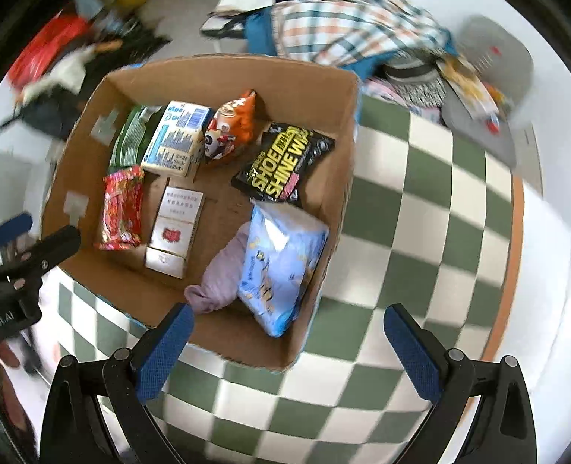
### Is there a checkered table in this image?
yes

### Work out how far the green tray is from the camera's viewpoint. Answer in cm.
not in frame

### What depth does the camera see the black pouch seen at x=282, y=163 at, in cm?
around 24.2 centimetres

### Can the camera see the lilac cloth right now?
yes

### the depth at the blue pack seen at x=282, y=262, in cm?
around 15.9 centimetres

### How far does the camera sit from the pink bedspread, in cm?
no pink bedspread in this image

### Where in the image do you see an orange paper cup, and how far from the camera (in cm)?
orange paper cup not found

